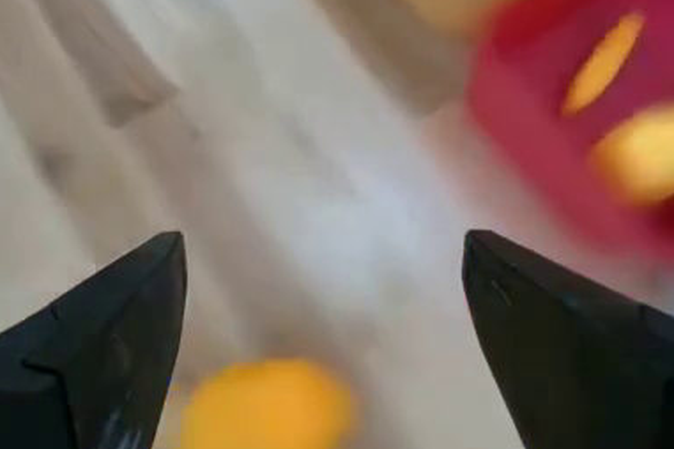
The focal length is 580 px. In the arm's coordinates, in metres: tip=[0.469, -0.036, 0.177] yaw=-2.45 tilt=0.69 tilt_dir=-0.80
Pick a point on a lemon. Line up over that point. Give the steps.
Lemon: at (264, 423)
Going straight down, the gripper lands at: (318, 316)
Error right in the image ≈ -0.022 m
Error up in the image ≈ -0.043 m
Image right, in the arm's axes = (cos(yaw), sin(yaw)) = (cos(-2.45), sin(-2.45)) = (-0.770, -0.638)
Image up, in the arm's axes = (-sin(yaw), cos(yaw)) = (0.638, -0.770)
Move = error right × image right + error up × image up = -0.022 × (-0.770, -0.638) + (-0.043) × (0.638, -0.770) = (-0.010, 0.047) m
New position = tip + move = (0.469, -0.036) + (-0.010, 0.047) = (0.459, 0.011) m
Distance to move = √((-0.010)² + 0.047²) = 0.048 m
Already lined up (within 0.02 m)? 0.048 ≥ 0.02, so no
